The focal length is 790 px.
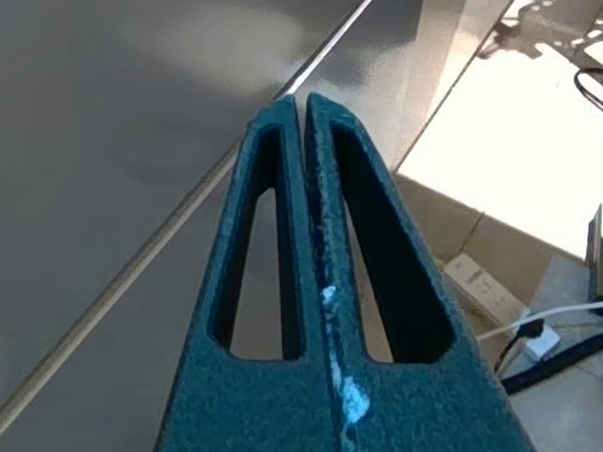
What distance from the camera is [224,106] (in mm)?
493

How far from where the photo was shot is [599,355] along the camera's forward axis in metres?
1.324

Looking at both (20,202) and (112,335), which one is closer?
(20,202)

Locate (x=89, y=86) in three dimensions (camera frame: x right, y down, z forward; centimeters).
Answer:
(-9.8, -6.4, 35.6)

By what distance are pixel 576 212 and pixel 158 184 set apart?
3.924 feet

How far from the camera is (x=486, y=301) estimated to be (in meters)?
1.369

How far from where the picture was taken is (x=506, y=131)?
63.90 inches

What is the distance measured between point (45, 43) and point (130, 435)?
14.97 inches

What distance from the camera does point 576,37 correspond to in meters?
1.822

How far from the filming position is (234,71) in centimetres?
48.0

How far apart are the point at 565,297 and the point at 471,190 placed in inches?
10.42

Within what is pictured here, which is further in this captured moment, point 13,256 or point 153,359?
point 153,359

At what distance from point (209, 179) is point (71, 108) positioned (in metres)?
0.178

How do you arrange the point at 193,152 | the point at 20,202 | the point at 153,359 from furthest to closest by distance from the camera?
the point at 153,359 > the point at 193,152 > the point at 20,202

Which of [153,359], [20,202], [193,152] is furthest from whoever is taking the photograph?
[153,359]

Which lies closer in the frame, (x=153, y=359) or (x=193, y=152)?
(x=193, y=152)

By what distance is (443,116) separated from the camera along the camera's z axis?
1645 mm

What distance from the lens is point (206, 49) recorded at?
435mm

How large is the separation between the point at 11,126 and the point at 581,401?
115.1 centimetres

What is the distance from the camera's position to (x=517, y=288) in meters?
1.398

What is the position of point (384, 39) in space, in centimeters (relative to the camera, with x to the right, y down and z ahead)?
(7.7, -17.4, 73.0)

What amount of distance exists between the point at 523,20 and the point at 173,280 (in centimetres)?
153.9

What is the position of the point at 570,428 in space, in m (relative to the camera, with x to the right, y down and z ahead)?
(0.404, 0.302, 1.260)
